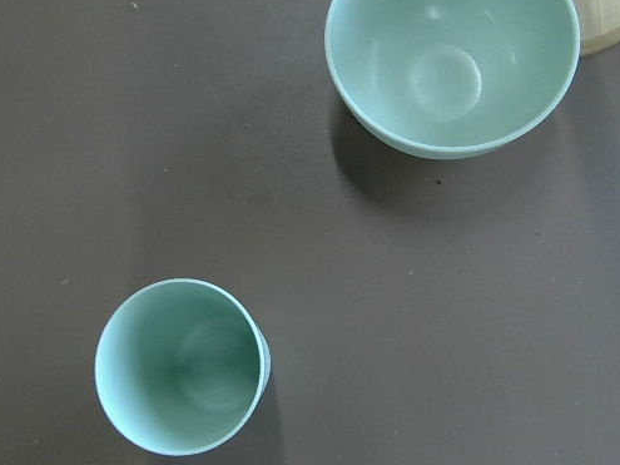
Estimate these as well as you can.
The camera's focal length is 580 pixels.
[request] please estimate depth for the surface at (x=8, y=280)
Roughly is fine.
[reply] 36 centimeters
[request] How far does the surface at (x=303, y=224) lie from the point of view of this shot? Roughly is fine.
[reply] 35 centimeters
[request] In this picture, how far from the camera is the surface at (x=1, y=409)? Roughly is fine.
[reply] 34 centimeters
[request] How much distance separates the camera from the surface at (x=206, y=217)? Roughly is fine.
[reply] 36 centimeters
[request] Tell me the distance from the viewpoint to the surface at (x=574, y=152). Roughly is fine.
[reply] 35 centimeters
